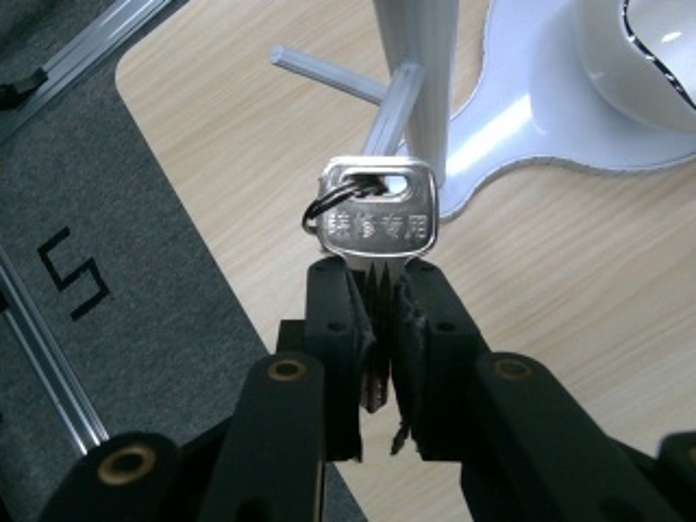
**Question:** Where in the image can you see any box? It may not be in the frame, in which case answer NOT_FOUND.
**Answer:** NOT_FOUND

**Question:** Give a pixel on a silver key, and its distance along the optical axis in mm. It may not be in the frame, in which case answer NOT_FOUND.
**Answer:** <379, 207>, 108 mm

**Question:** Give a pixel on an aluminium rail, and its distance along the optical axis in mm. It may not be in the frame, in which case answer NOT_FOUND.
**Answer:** <14, 316>, 1055 mm

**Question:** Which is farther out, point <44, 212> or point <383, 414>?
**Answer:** Point <44, 212>.

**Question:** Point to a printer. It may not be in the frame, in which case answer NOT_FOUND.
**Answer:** NOT_FOUND

